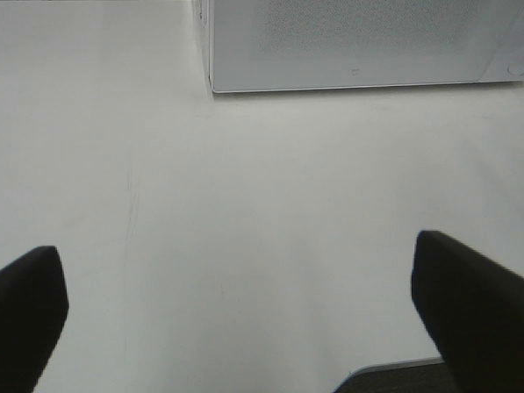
how to center the jaws on the white microwave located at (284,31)? left or right, up or down, how much
Round it.
=> 0.05 metres right, 0.04 metres up
Given the gripper's current pointing direction, how far ahead of the fingertips is the white microwave? Round it.
=> approximately 0.38 metres
